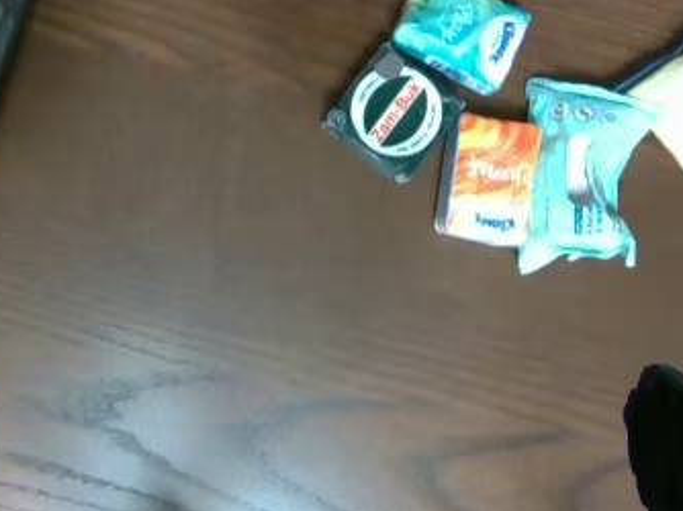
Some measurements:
<question>From the camera's view, does the pale mint soft plastic packet at x=594, y=121 sit to the right or to the left of the green packet at x=393, y=115?</question>
<answer>Right.</answer>
<question>Is the width of the green packet at x=393, y=115 over 10 centimeters? True or false?</question>
<answer>False.</answer>
